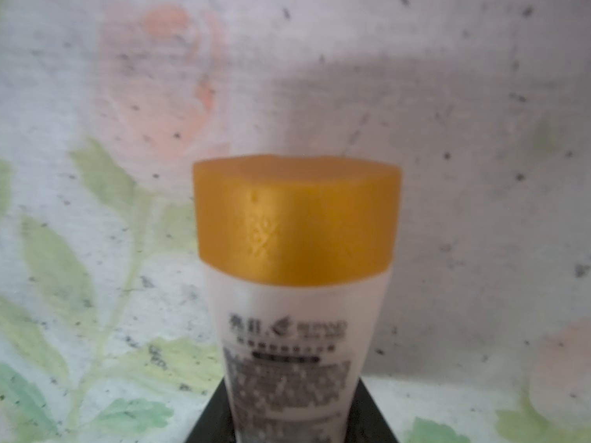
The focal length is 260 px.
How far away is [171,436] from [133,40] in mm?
154

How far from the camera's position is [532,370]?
3.66 inches

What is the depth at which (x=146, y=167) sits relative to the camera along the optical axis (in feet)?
0.275

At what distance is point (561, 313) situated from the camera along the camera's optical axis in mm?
85

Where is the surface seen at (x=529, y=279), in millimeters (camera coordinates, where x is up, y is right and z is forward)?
(-17, 73, 83)

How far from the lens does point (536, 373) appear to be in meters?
0.093

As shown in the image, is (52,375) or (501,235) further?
(52,375)

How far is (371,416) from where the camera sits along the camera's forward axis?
2.56 inches

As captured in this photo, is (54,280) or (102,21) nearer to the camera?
(102,21)

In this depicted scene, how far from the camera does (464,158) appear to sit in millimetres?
75

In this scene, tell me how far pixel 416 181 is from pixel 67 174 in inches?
4.43

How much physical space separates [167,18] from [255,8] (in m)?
0.024

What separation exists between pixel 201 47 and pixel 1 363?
0.540 ft

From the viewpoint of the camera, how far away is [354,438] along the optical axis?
6.3cm

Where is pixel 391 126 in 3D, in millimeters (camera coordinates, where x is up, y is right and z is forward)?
(24, 26, 74)

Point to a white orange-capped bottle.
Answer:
(296, 228)

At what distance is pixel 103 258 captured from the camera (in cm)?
9.6
